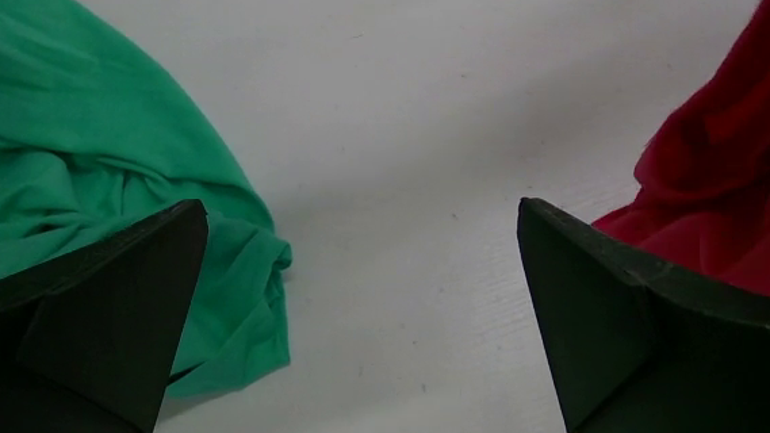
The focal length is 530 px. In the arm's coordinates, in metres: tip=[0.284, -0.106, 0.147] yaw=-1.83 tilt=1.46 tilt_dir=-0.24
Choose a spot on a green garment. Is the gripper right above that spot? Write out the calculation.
Green garment: at (72, 138)
Where the gripper would land: (418, 328)
Offset right in the image ≈ -0.211 m
Offset up in the image ≈ 0.119 m
Image right, in the arm's axes = (cos(yaw), sin(yaw)) = (cos(-1.83), sin(-1.83)) = (-0.256, -0.967)
Image up, in the arm's axes = (-sin(yaw), cos(yaw)) = (0.967, -0.256)
Move = offset right · image right + offset up · image up = -0.211 · (-0.256, -0.967) + 0.119 · (0.967, -0.256) = (0.169, 0.174) m
Goal = tip + move = (0.284, -0.106) + (0.169, 0.174) = (0.453, 0.068) m
Distance to move = √(0.169² + 0.174²) = 0.243 m
Lined up (within 0.02 m)? 0.243 ≥ 0.02, so no
